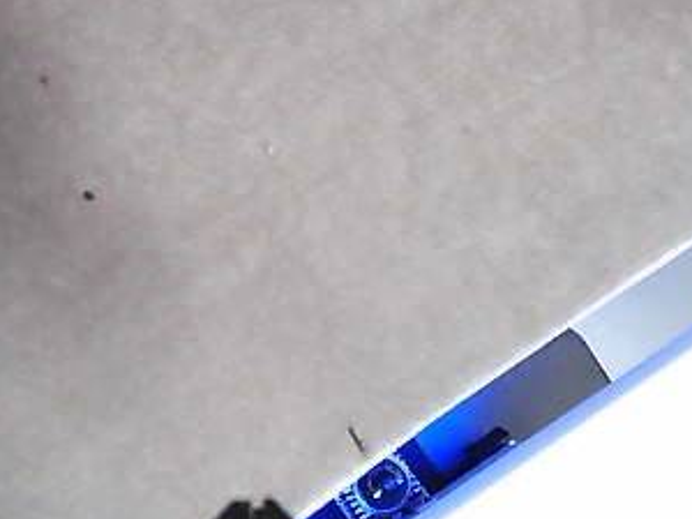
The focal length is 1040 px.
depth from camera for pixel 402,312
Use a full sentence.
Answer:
From the viewpoint of this photo, pixel 402,312 is 32.3 cm away.
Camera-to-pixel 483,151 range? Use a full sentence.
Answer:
The z-distance from the camera to pixel 483,151 is 33.9 cm.
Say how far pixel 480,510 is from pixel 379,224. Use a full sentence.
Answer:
Measured in 3D, the distance from pixel 480,510 to pixel 379,224 is 9.4 cm.
